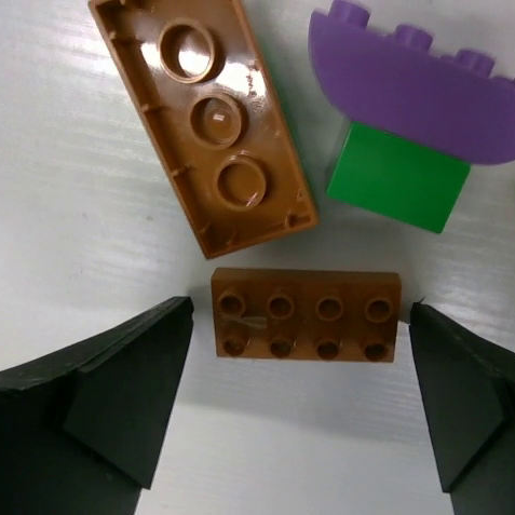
**Question:** Should the camera swing left or right to carry the green brick at x=393, y=177 away from the centre of the view?
**Answer:** left

**Question:** Compared with panning right, does panning the camera left carry less or more chance of the green brick at x=393, y=177 blocking the middle of the view?
**Answer:** less

